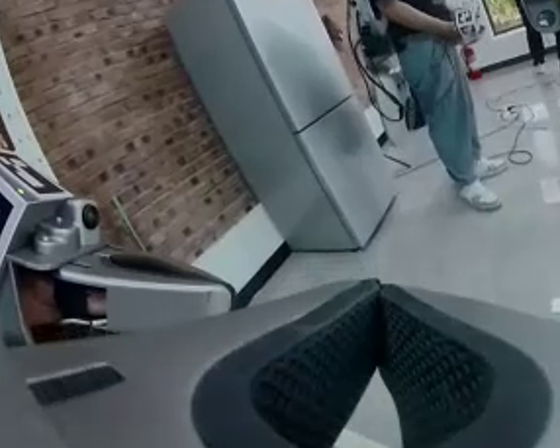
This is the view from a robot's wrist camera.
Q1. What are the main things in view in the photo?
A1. A two-door refrigerator, a brick-patterned wall, a standing person, cables on the floor and dark gripper fingers are in view.

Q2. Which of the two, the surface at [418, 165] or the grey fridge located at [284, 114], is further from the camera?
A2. The surface at [418, 165] is deeper.

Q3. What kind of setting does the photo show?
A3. It shows an indoor room with a pale, shiny floor.

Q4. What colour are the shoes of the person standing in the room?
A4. White

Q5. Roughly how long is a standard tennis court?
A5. A standard tennis court is about 23.8 metres long.

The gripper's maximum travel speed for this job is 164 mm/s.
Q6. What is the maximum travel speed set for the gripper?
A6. 164 mm/s

